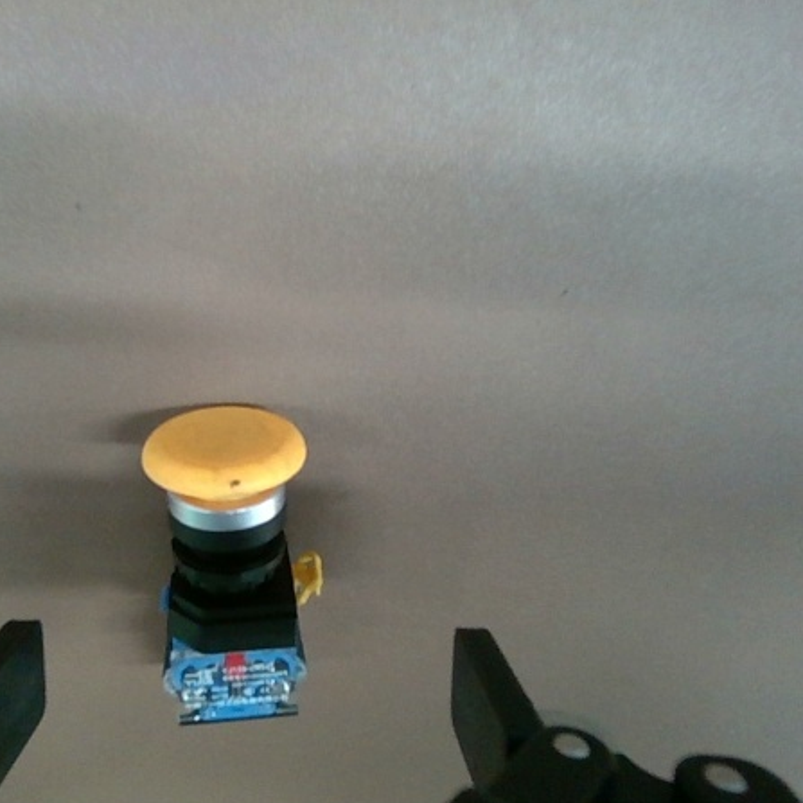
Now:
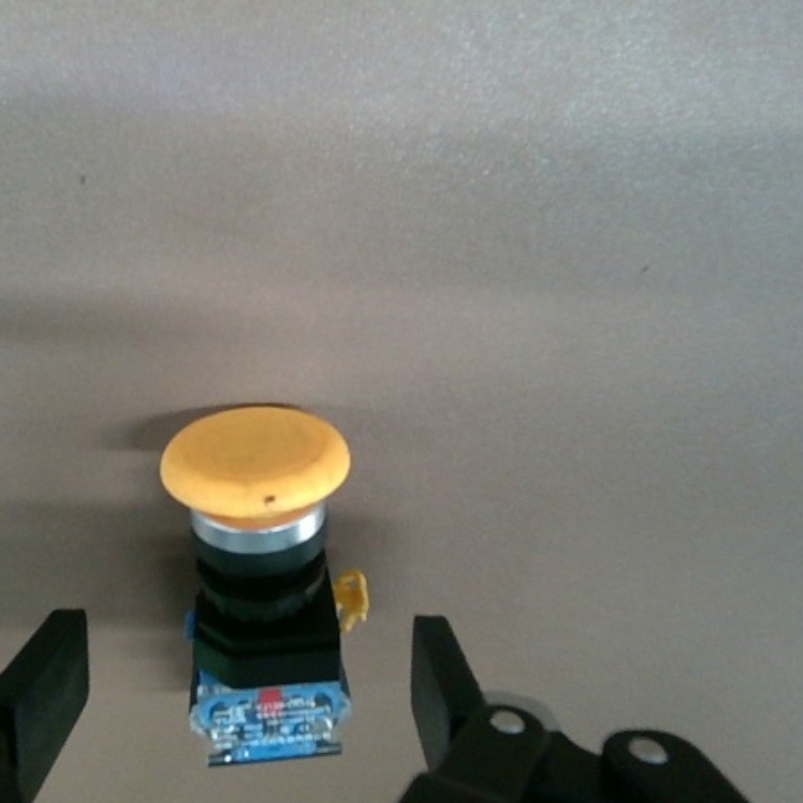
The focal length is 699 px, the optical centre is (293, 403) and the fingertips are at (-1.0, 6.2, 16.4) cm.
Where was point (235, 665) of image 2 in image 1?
[204, 631]
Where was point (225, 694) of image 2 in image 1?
[195, 658]
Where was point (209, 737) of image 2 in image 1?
[180, 698]
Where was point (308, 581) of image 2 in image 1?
[269, 557]
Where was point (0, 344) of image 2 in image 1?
[1, 347]
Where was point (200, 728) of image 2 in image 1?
[172, 689]
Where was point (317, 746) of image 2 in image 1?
[276, 707]
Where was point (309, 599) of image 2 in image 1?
[270, 573]
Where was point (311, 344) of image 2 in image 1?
[277, 351]
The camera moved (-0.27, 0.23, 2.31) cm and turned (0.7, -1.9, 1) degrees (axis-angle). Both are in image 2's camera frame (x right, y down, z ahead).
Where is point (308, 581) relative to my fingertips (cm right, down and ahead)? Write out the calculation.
Match in image 1: (269, 557)
Lens distortion: small
With the camera's turn undone = (269, 557) rotated by (-0.7, 1.9, -1) degrees = (295, 566)
Shift in y = 566 - 581 = -15 px
Pixels from centre = 566 - 403 = 163 px
Depth = (focal length · move down - pixels from centre · move ahead) / shift = (699 · 0.23 - 163 · 2.31) / (-15) = (160.77 - 376.53) / (-15) = -215.76 / (-15) = 14.4 cm
Right of the camera = (x - centre x) · depth / focal length = (308 - 293) · 14.4 / 699 = 0.3 cm
Down from the camera = (y - centre y) · depth / focal length = (581 - 403) · 14.4 / 699 = 3.7 cm
Offset = (right, down, depth) - fingertips = (0.3, 3.7, 14.4) - (-1.0, 6.2, 16.4) = (1.3, -2.5, -2.0) cm
If I closed now, would that point be between the fingertips? no
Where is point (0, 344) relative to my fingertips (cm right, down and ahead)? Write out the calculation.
Match in image 1: (1, 347)
Lens distortion: small
With the camera's turn undone = (1, 347) rotated by (-0.7, 1.9, -1) degrees = (27, 361)
Shift in x = 27 - 0 = 27 px
Pixels from centre = 27 - 293 = -266 px
Depth = (focal length · move right - pixels from centre · move ahead) / shift = (699 · (-0.27) - (-266) · 2.31) / 27 = (-188.73 - (-614.46)) / 27 = 425.73 / 27 = 15.8 cm
Right of the camera = (x - centre x) · depth / focal length = (0 - 293) · 15.8 / 699 = -6.6 cm
Down from the camera = (y - centre y) · depth / focal length = (344 - 403) · 15.8 / 699 = -1.3 cm
Offset = (right, down, depth) - fingertips = (-6.6, -1.3, 15.8) - (-1.0, 6.2, 16.4) = (-5.6, -7.5, -0.6) cm
If I closed now, would that point be between the fingertips? no
